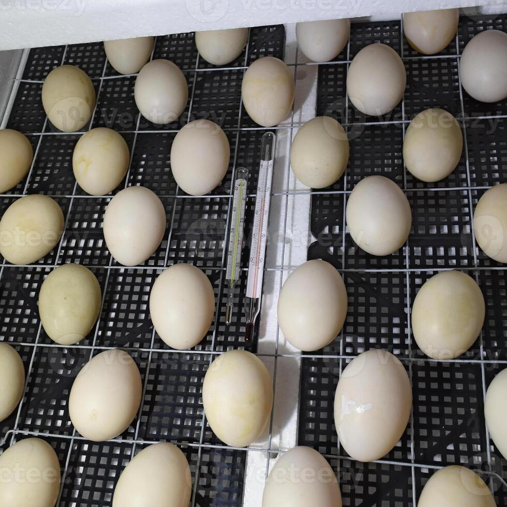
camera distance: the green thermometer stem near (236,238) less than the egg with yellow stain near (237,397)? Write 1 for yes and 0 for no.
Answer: 0
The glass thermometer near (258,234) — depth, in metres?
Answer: 0.533
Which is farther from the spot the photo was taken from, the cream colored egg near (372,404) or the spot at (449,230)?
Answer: spot at (449,230)
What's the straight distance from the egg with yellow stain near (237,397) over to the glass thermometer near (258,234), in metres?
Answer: 0.121
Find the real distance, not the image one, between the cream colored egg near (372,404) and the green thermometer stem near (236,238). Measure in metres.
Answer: 0.152
